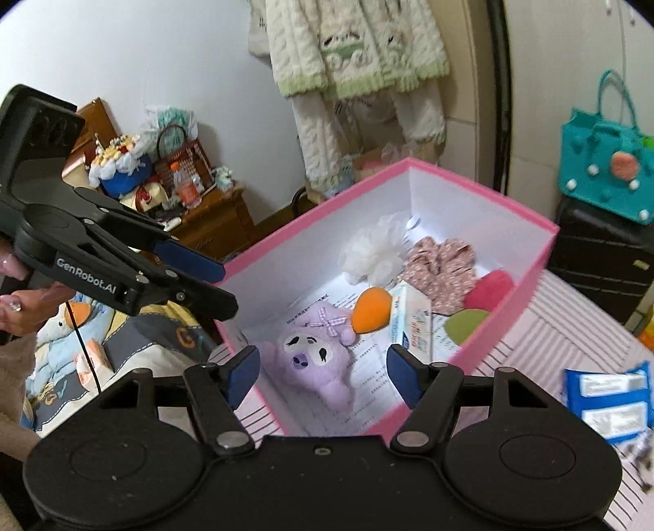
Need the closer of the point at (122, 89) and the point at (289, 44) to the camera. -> the point at (289, 44)
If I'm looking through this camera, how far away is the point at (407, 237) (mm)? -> 393 mm
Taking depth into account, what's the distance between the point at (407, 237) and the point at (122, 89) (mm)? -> 1186 mm
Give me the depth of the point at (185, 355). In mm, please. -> 761 mm
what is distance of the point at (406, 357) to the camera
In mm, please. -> 130 mm
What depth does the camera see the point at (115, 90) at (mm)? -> 790 mm
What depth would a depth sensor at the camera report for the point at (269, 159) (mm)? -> 1350 mm
